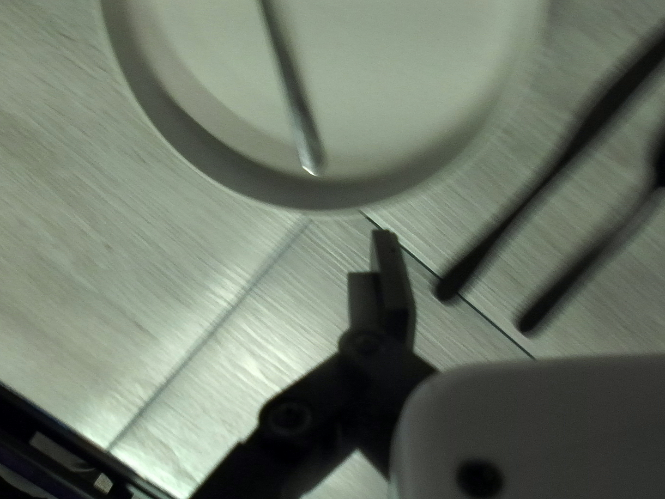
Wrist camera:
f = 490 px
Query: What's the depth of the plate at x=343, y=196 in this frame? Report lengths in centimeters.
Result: 32.3 cm, roughly.
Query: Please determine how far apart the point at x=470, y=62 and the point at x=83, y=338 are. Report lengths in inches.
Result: About 13.6 in apart.
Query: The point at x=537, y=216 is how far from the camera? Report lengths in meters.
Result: Around 0.333 m.
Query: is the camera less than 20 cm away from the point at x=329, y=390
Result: yes
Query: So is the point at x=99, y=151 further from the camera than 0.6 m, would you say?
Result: no
